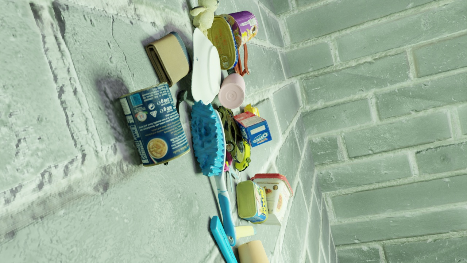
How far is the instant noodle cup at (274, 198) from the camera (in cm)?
97.7
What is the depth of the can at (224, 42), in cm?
93.5
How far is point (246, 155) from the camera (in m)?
0.905
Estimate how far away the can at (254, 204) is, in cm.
88.9
